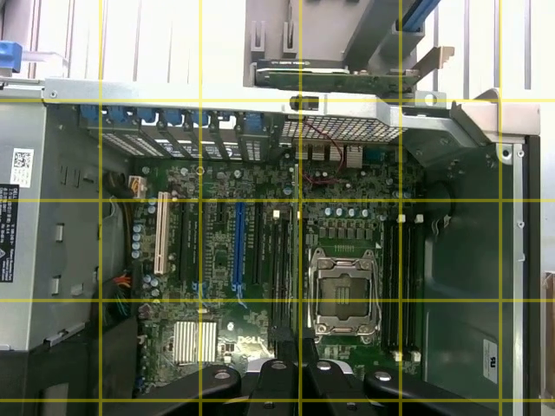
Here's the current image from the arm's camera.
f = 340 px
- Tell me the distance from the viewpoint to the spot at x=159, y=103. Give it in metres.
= 0.227
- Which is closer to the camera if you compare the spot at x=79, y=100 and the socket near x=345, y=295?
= spot at x=79, y=100
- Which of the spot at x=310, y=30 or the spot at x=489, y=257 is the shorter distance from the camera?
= spot at x=489, y=257
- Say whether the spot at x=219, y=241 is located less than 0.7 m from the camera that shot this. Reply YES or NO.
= YES
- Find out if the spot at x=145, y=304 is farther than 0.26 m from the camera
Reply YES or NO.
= YES
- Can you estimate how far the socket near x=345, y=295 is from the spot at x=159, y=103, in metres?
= 0.268
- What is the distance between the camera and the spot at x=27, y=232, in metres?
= 0.223
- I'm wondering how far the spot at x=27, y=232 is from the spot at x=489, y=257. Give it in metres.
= 0.344
